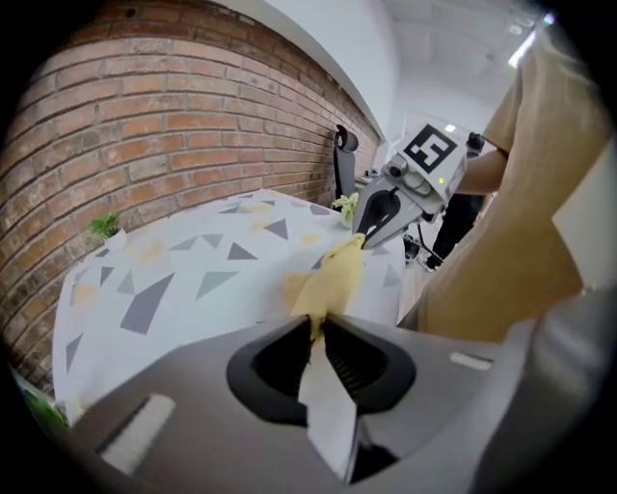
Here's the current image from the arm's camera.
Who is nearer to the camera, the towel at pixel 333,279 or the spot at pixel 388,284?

towel at pixel 333,279

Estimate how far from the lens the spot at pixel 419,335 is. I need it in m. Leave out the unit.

0.057

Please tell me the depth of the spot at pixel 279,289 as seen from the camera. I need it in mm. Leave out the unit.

211

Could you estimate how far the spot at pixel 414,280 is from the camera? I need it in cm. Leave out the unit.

133.3

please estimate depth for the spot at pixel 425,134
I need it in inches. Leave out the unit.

4.9

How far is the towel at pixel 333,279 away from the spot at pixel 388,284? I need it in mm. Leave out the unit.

167

